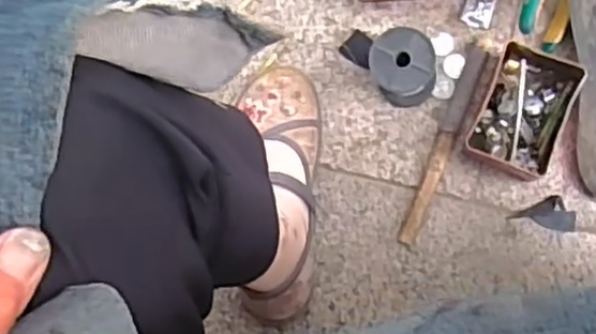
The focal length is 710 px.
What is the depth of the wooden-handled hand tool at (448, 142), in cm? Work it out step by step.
Opposite edges: (484, 41), (401, 244)
Real size parallel to the image plane: about 22.0 cm
Size in the image = sqrt((484 - 401)^2 + (244 - 41)^2) = 219 px
Distance from the camera = focal length * real size / size in the image = 710 * 22.0 / 219 = 71.3 cm
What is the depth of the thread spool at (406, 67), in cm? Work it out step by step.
Opposite edges: (403, 26), (403, 108)
Real size parallel to the image plane: about 7.8 cm
Size in the image = 108 - 26 = 82 px
Distance from the camera = focal length * real size / size in the image = 710 * 7.8 / 82 = 67.5 cm
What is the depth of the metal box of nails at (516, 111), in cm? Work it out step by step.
Opposite edges: (549, 55), (500, 170)
Real size parallel to the image plane: about 12.2 cm
Size in the image = sqrt((549 - 500)^2 + (170 - 55)^2) = 125 px
Distance from the camera = focal length * real size / size in the image = 710 * 12.2 / 125 = 69.3 cm
